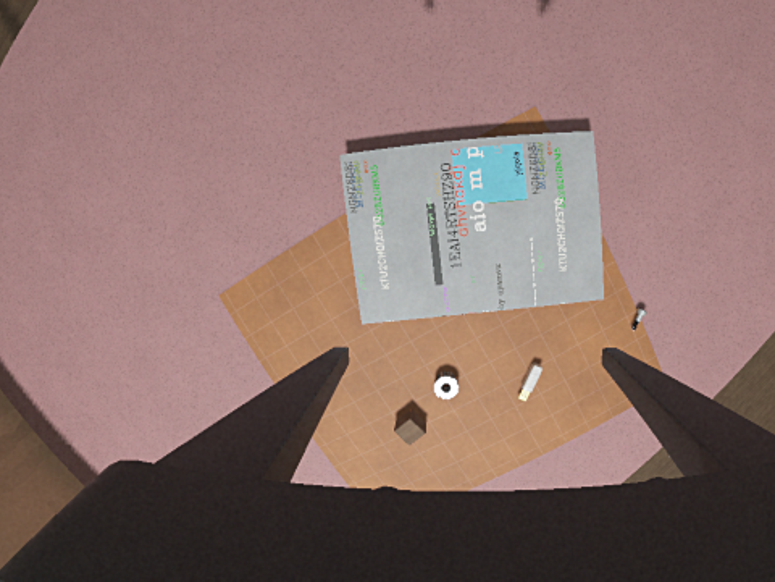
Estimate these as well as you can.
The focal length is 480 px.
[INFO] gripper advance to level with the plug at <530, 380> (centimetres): 30.9
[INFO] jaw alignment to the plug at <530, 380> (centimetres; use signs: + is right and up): (+7.7, -14.1)
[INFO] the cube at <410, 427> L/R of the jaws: left
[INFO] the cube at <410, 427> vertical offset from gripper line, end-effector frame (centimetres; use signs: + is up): -19.0
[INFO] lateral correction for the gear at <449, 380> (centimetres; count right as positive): -0.8
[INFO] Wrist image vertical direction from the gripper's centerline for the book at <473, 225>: up
